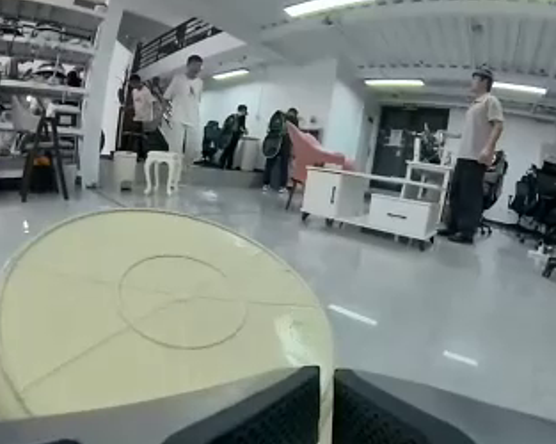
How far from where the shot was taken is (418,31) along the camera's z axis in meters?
3.395

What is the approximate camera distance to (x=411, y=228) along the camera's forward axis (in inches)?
61.98

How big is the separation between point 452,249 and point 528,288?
768 mm

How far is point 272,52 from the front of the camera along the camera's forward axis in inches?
188.57

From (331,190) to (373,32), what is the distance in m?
3.678

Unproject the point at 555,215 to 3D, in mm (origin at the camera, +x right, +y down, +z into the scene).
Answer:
(1836, -80, 1226)

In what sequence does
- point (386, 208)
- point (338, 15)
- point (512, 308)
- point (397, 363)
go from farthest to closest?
point (338, 15)
point (386, 208)
point (512, 308)
point (397, 363)

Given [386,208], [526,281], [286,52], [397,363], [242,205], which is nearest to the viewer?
[397,363]

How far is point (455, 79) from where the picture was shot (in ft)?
13.510

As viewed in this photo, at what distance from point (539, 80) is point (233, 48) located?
571.6 cm

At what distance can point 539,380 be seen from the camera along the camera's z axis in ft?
1.299

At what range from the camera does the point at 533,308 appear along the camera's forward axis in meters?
0.790

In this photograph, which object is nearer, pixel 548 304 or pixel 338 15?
pixel 548 304

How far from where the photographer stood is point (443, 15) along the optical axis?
8.422 ft

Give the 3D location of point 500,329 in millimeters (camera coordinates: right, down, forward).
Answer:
(713, 349, 646)

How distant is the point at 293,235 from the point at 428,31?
411.7 centimetres

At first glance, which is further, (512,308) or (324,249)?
(324,249)

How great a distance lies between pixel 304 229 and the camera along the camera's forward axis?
72.42 inches

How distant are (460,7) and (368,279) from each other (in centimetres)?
368.1

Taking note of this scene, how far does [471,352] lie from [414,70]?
575.3 cm

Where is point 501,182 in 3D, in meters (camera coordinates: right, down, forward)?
(3.043, -0.617, 2.907)

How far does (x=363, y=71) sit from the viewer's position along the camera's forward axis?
207.25 inches
